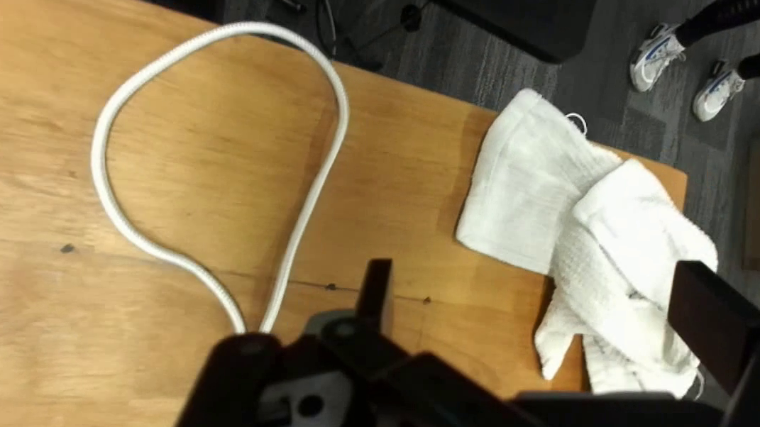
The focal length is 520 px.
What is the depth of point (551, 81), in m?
1.561
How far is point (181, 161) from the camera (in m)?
0.302
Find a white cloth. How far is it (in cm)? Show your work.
Pixel: (571, 214)
Opposite edges: (535, 338), (648, 171)
Size in pixels = sqrt((648 - 535)^2 + (338 - 171)^2) = 202 px
Real size: about 15.9 cm
Distance = focal length * real size / size in pixels = 520 * 15.9 / 202 = 40.9 cm
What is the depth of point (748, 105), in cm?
193.1
